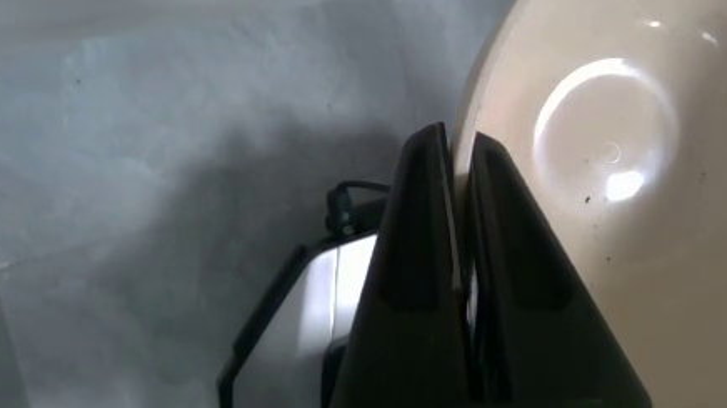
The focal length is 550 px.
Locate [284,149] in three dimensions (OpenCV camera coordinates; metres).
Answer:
(-0.105, -0.075, 0.742)

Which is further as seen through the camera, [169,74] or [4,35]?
[169,74]

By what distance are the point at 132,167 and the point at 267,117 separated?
0.17 m

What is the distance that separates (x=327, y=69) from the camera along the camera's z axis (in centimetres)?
75.2

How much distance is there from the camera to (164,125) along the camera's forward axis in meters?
0.70

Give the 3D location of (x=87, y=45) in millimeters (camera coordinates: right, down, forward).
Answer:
(-327, -190, 667)

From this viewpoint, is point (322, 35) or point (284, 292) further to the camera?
point (322, 35)

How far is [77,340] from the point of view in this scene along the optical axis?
2.273ft

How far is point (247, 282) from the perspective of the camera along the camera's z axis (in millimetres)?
742

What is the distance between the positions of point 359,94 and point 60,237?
0.41 meters

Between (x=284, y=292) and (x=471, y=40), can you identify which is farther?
(x=471, y=40)

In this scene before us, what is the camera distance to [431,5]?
792 mm

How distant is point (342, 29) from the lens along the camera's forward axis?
0.76m

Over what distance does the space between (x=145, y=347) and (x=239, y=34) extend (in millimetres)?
415

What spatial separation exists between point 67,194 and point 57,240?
0.183 ft

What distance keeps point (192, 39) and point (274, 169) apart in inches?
7.64

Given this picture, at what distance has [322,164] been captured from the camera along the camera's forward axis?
75.7 centimetres

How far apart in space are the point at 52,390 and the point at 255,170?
0.35 m

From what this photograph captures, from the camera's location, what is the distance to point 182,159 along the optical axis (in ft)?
2.32

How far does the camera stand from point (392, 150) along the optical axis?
78.4cm

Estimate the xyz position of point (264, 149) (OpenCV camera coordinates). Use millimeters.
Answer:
(-130, -74, 734)
